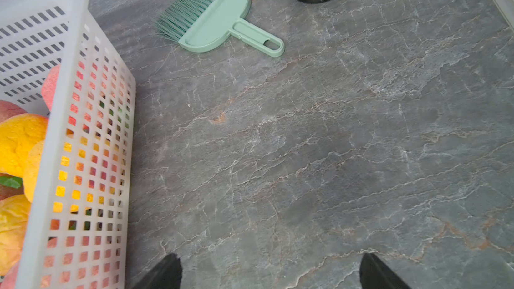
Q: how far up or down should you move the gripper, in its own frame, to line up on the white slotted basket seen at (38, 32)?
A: 9.0 cm up
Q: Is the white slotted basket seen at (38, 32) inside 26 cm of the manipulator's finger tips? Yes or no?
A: no
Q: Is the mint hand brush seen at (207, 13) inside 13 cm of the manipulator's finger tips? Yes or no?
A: no
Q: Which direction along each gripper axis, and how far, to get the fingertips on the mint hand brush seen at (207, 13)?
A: 8.6 cm left, 11.3 cm up, 27.2 cm forward
